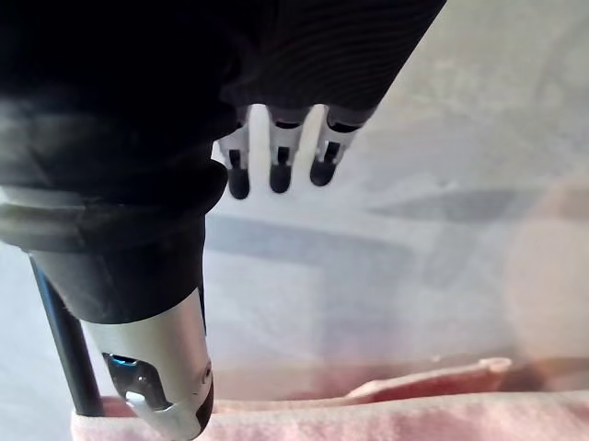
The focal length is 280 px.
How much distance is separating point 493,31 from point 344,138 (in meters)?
0.147

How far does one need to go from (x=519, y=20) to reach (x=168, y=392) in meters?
0.285

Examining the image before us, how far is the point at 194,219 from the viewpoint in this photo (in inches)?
2.47

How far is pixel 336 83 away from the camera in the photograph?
0.073 m

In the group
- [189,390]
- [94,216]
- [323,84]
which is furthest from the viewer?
[189,390]

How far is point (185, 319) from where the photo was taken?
77mm

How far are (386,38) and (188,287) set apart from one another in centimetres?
7.6

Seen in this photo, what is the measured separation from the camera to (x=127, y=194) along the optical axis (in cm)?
5.3

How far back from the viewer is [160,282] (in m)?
0.066

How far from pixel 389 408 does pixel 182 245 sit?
0.220 m

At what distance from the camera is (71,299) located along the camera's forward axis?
61 millimetres

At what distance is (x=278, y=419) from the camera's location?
213 mm

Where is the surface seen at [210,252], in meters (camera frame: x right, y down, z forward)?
(-0.065, 0.017, 0.234)

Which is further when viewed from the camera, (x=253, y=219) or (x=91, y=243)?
(x=253, y=219)

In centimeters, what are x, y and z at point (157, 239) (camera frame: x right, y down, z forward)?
(-2.8, 0.2, 6.0)

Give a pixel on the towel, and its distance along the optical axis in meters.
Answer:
(368, 413), 0.209 meters

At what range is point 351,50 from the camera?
6.3cm

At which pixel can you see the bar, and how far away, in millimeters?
(65, 348), 203 millimeters

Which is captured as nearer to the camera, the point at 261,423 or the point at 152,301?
the point at 152,301
